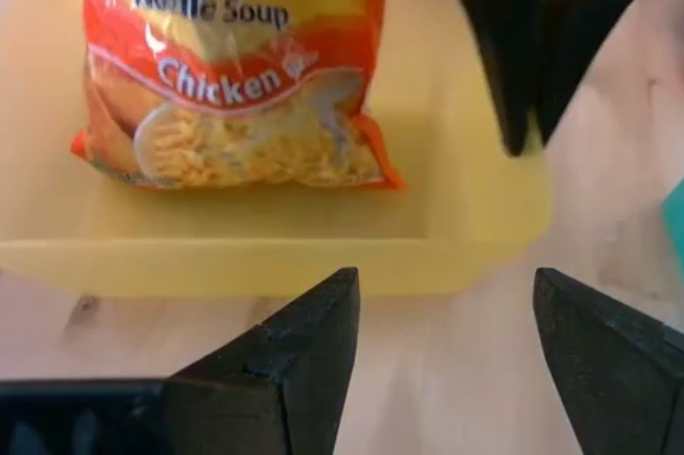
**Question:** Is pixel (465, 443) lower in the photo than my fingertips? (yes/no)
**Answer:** Yes.

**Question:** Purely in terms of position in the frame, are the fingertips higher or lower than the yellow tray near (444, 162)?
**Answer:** Lower.

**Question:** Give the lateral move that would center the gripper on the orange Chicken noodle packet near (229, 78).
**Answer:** Left 7 centimeters.

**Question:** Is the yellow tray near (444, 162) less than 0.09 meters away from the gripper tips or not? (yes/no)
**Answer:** No.

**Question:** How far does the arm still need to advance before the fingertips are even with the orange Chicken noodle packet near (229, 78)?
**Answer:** Roughly 7 centimeters.

